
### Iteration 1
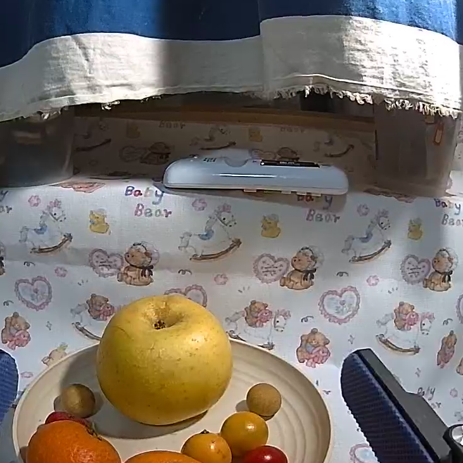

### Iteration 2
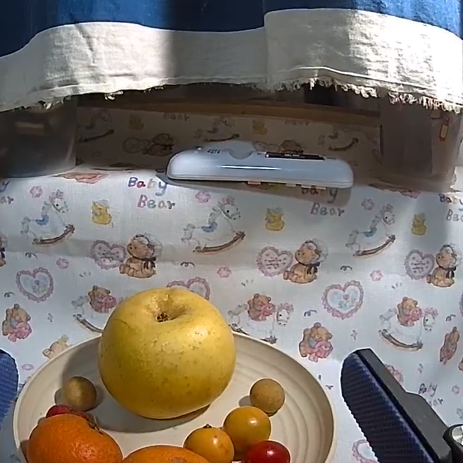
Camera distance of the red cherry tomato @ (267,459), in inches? Judging by eye, the red cherry tomato @ (267,459) is 7.0 inches from the camera.
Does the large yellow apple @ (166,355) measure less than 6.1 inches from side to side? Yes
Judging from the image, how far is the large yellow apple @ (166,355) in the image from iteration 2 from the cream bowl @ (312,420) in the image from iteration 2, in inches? The real-world distance between the large yellow apple @ (166,355) in the image from iteration 2 and the cream bowl @ (312,420) in the image from iteration 2 is approximately 4.2 inches.
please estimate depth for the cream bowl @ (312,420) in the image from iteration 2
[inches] The distance between the lens and the cream bowl @ (312,420) in the image from iteration 2 is 8.6 inches.
